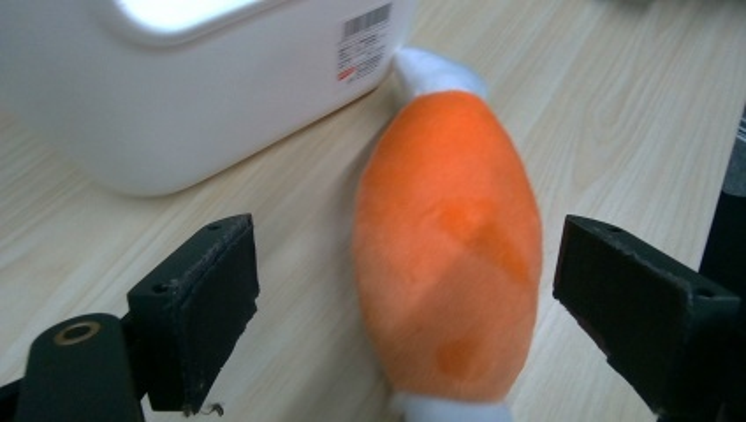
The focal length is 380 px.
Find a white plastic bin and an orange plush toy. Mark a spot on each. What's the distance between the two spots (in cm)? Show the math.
White plastic bin: pixel (201, 97), depth ≈ 13.1 cm
Orange plush toy: pixel (449, 238), depth ≈ 13.1 cm
Gap across the image ≈ 9.8 cm
Depth gap = 13.1 − 13.1 = 0.0 cm
Distance = √(gap across the image² + depth gap²) = √(9.8² + 0.0²) = 9.8 cm
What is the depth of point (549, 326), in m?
0.171
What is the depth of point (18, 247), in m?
0.163
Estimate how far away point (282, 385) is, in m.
0.151
